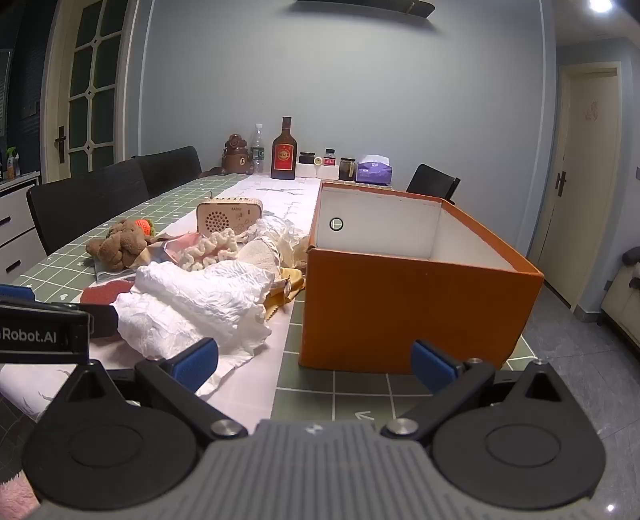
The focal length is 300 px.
[INFO] lens-to-point (423, 327) distance: 23.7cm
[INFO] point (521, 217) distance to camera: 133.0cm
[INFO] lens-to-point (114, 185) distance: 64.0cm
[INFO] shallower of point (573, 289) and point (553, 394): Point (553, 394)
[INFO] Euclidean point (553, 394)–point (521, 217): 167.1cm
[INFO] less depth (point (447, 365) vs point (234, 181)): Point (447, 365)
[INFO] estimated 3D distance, point (447, 365) to point (423, 327): 14.6cm
[INFO] point (573, 289) / point (114, 185) distance: 298.9cm
